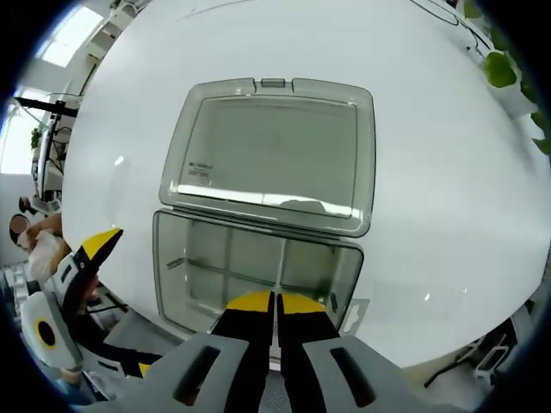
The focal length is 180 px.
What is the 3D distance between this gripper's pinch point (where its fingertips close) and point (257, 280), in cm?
4.0

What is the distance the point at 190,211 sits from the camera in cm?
12.6

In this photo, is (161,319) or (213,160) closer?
(213,160)

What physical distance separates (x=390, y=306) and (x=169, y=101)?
349 mm

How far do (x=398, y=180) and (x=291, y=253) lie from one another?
118 millimetres

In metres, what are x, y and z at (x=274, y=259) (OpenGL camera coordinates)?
(-0.002, -0.043, -0.157)

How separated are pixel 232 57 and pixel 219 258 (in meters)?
0.230

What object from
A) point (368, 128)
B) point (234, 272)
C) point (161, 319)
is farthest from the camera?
point (161, 319)

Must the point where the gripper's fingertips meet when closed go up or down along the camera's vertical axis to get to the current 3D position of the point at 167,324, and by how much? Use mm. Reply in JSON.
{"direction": "down", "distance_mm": 103}

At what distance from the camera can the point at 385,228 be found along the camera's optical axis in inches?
5.54

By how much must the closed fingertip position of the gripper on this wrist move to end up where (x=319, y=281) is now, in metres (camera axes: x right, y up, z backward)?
(0.035, -0.002, -0.025)

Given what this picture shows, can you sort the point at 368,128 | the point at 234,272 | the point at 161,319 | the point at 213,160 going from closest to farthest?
the point at 368,128 < the point at 213,160 < the point at 234,272 < the point at 161,319

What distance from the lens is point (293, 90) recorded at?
0.123m

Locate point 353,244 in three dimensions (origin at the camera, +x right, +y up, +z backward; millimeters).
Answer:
(48, -21, -104)

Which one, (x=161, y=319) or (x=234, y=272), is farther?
(x=161, y=319)

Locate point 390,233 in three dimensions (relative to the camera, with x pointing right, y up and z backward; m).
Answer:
(0.103, -0.021, -0.140)

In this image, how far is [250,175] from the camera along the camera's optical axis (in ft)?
0.431

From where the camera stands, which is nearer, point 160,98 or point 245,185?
point 245,185

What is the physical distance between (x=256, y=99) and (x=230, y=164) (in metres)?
0.060

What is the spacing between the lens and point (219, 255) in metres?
0.165

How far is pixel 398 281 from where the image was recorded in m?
0.139

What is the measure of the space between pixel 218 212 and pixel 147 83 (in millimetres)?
266

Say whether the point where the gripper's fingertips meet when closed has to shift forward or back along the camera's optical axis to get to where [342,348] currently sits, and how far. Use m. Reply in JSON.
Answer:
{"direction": "back", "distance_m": 0.073}

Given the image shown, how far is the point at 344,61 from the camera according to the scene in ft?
0.448

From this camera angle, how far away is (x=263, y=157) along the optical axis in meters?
0.130

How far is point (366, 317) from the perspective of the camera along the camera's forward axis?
0.478 ft

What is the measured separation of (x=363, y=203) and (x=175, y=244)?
0.164m
